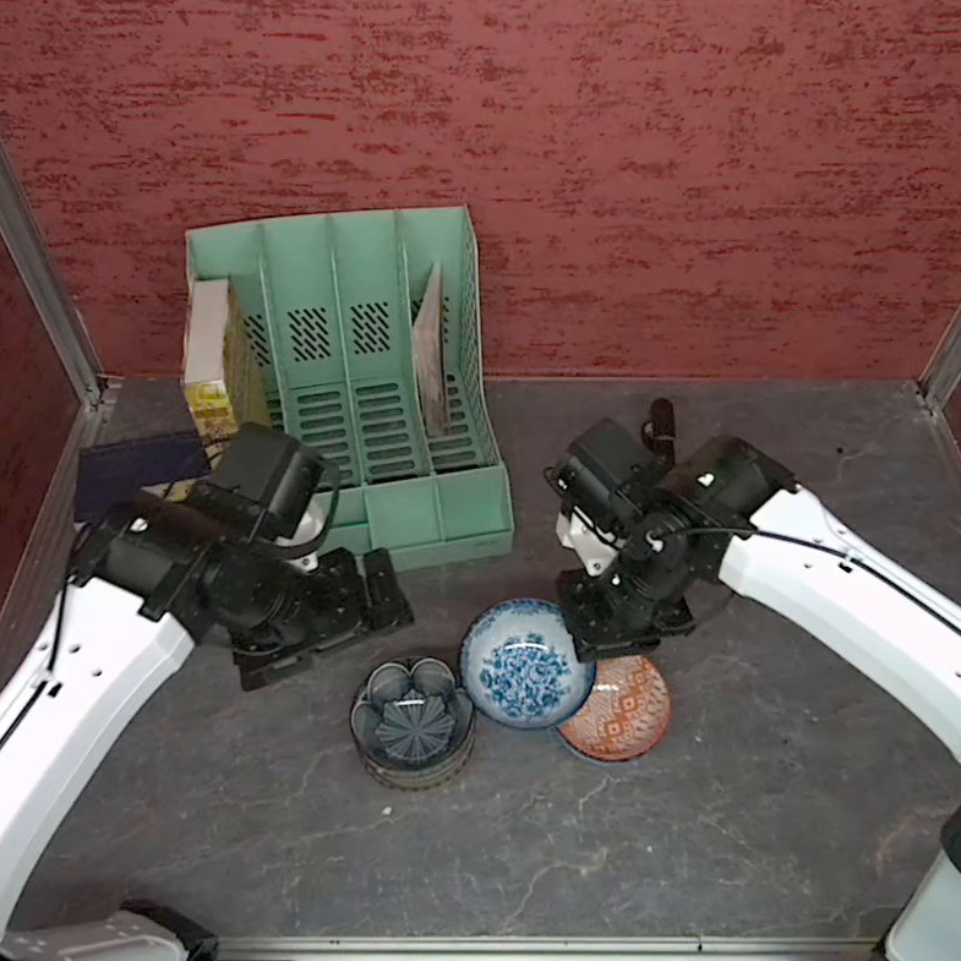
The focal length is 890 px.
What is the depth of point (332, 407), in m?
1.180
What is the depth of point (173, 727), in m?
0.919
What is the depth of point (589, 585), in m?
0.694
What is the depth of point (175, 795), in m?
0.874
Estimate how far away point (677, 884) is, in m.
0.826
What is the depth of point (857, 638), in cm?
50.0
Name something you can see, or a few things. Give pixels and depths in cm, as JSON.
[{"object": "white green lattice bowl", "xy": [424, 781], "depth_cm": 80.9}, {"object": "thin book in organizer", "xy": [435, 365], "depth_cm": 112.5}]
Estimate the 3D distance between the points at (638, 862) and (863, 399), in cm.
71.3
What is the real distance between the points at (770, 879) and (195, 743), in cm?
57.9
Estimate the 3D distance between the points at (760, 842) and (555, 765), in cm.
20.7
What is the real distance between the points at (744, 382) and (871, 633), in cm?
79.8
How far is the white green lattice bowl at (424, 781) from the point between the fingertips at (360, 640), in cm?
17.0
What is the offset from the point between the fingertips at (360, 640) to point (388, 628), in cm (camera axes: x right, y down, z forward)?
3.3, -2.8, -9.6
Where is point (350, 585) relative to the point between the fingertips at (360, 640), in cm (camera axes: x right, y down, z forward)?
0.5, -5.8, -9.0
